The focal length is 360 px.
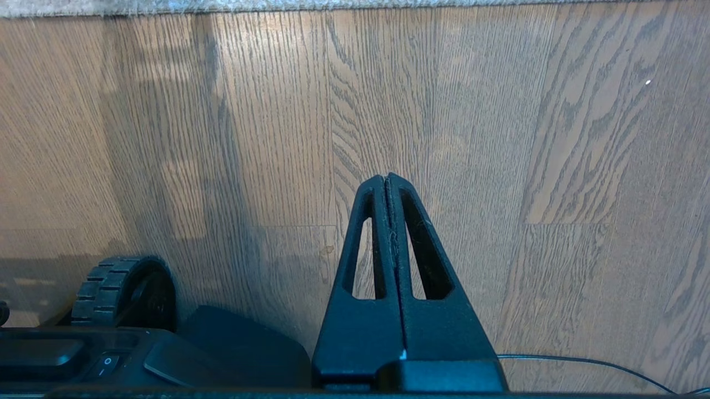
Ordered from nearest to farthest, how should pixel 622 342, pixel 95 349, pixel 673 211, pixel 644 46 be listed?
pixel 95 349 < pixel 644 46 < pixel 673 211 < pixel 622 342

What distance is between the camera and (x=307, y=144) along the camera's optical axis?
44.9 cm

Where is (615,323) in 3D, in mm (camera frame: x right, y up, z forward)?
(399, -185, 546)

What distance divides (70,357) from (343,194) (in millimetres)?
323

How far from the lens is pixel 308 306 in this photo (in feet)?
1.81

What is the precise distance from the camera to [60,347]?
33.7 centimetres

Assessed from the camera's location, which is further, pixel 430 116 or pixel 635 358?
pixel 635 358

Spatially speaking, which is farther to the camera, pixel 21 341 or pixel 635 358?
pixel 635 358

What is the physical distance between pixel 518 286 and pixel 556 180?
16.5 centimetres

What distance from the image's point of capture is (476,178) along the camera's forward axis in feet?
1.49

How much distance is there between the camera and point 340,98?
1.392 feet

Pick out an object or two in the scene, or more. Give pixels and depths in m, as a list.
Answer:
- black ridged wheel [125,291]: 0.434 m

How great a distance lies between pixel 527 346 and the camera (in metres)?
0.56

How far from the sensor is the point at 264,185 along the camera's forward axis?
475 millimetres

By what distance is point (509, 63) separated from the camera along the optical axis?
39.9 centimetres

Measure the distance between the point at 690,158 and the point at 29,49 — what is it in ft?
2.64

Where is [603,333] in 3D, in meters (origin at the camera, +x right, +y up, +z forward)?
(0.385, -0.202, 0.552)

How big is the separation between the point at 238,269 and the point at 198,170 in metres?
0.16
